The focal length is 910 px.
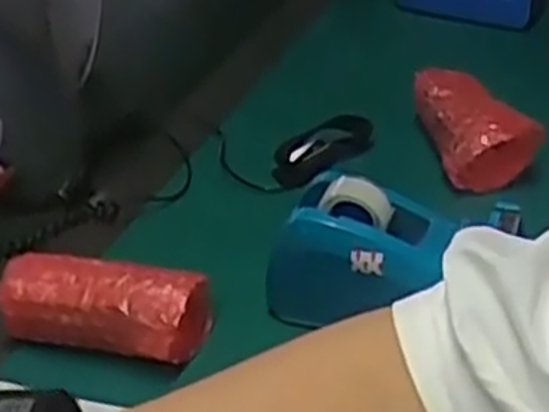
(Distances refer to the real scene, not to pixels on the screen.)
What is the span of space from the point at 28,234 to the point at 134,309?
0.155 meters

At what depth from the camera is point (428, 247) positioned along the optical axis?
485mm

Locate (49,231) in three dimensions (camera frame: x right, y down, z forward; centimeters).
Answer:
(-13.7, 1.8, 61.0)

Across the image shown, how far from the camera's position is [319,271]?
19.30 inches

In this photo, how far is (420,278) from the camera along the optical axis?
1.564ft

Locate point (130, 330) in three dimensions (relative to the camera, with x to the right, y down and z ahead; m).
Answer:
(-0.072, 0.065, 0.487)

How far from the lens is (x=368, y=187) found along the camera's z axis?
0.480 metres

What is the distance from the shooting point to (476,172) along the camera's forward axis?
1.975 feet

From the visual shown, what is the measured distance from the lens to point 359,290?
48.4cm

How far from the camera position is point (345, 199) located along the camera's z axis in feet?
1.568

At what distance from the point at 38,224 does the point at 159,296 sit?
0.157m

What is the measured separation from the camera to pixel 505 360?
0.917 feet

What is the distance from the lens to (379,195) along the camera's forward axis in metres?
0.480

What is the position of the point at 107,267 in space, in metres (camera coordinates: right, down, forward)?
(-0.086, 0.034, 0.507)
